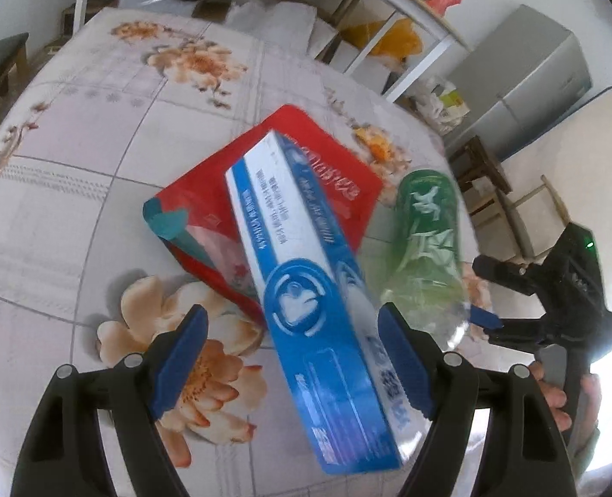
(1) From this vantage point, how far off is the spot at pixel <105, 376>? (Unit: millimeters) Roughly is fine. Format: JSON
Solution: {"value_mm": 60}
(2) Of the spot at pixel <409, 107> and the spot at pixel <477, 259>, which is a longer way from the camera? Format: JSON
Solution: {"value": "spot at pixel <409, 107>"}
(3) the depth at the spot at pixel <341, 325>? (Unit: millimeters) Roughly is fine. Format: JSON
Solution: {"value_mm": 115}
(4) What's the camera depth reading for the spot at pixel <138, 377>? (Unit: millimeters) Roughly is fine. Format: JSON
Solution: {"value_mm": 61}
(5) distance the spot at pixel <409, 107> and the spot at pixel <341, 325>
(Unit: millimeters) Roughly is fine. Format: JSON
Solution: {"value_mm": 1527}
